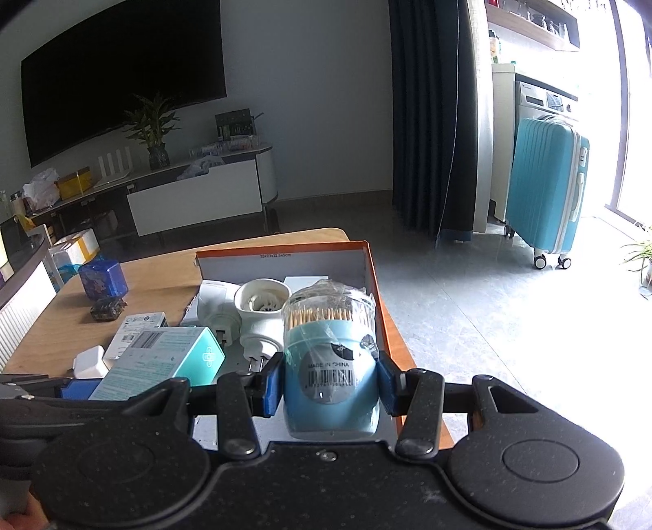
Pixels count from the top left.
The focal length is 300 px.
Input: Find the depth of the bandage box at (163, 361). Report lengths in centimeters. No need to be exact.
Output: about 17 cm
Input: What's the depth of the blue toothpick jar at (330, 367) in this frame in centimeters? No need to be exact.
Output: about 11 cm
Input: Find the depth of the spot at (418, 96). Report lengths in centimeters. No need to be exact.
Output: about 113 cm
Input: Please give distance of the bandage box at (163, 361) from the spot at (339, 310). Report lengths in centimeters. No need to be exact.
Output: about 12 cm
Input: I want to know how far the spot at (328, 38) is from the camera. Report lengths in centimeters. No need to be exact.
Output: about 121 cm
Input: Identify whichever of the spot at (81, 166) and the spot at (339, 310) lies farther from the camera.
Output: the spot at (81, 166)
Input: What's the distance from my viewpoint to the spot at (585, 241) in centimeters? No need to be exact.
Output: about 132 cm
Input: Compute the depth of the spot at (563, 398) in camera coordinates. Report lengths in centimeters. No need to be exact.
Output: about 60 cm
